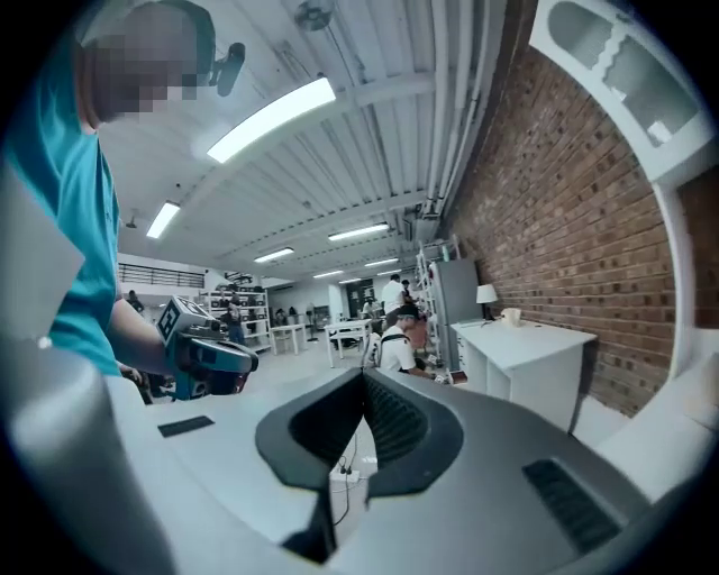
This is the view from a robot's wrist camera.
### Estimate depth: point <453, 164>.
About 5.2 feet.

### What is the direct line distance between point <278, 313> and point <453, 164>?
About 16.9 feet.

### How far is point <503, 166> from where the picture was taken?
About 3.3 feet.

